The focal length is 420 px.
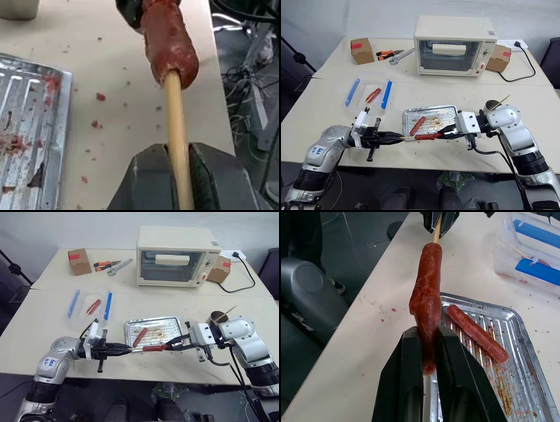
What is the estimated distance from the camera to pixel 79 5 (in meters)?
0.48

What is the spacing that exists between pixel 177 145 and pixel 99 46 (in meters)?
0.31

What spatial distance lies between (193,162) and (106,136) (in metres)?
0.19

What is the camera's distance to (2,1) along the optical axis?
0.41 meters

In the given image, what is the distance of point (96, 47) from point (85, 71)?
5.1cm

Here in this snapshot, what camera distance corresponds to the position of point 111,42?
41.5 centimetres

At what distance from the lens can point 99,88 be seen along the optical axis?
1.093ft

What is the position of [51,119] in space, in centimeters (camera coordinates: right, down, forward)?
(-5.8, 1.0, 27.8)

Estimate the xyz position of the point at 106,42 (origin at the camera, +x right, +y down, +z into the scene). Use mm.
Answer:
(-32, -60, 413)

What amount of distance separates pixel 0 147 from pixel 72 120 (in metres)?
0.06

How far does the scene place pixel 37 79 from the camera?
317mm

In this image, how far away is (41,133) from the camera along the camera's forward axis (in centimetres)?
26.3

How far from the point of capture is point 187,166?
0.09m

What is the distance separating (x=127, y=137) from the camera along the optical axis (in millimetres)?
282

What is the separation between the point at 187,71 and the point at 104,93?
0.20 metres

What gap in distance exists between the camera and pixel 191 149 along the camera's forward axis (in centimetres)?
9.4

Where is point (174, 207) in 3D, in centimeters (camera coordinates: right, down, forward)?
(0.6, 1.7, 7.0)

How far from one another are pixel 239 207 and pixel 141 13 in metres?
0.14
